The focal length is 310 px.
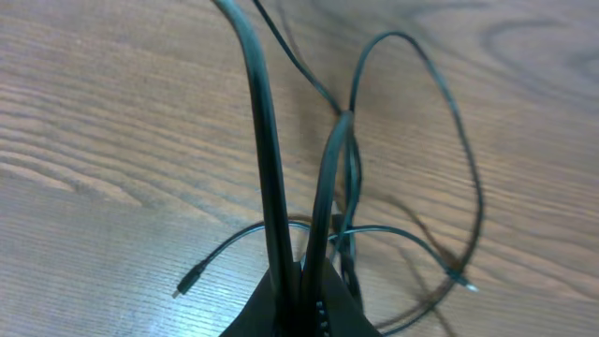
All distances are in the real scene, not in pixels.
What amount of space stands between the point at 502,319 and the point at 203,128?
1.108 ft

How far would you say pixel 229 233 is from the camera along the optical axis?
0.276 metres

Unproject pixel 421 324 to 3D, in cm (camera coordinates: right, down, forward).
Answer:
(11.2, 14.6, 28.2)

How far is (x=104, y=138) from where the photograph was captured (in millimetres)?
275

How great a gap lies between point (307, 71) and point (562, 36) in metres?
0.285

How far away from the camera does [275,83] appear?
294 millimetres

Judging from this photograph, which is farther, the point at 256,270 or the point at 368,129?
the point at 368,129

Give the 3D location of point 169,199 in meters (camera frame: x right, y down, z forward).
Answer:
(-0.119, 0.028, 0.274)

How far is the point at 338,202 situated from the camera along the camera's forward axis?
0.287 m

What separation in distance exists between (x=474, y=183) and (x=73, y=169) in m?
0.377

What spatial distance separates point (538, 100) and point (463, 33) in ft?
0.349

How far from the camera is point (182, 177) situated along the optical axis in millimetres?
277

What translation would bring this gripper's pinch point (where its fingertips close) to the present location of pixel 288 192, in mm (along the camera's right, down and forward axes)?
(-11, -12, 189)

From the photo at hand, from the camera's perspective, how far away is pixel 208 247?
273 millimetres

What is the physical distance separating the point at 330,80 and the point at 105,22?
222 millimetres

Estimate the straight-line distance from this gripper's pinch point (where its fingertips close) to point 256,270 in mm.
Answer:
192

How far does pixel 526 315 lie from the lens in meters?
0.292

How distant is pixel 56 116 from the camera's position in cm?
27.3

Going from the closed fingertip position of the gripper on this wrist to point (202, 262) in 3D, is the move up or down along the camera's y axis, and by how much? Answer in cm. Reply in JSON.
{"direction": "down", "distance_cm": 5.0}

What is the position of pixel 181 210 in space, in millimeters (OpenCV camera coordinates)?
(-109, 37, 274)

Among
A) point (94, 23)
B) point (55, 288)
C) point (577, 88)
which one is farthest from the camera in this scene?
point (577, 88)

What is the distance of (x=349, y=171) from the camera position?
0.953ft

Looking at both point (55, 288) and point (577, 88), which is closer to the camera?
point (55, 288)

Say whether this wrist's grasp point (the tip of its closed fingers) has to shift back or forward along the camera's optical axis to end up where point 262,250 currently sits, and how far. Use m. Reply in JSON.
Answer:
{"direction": "forward", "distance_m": 0.181}

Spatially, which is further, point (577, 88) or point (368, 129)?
point (577, 88)

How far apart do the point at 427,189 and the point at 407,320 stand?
12.4 centimetres

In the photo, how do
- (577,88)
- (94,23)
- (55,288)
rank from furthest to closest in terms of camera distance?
(577,88)
(94,23)
(55,288)
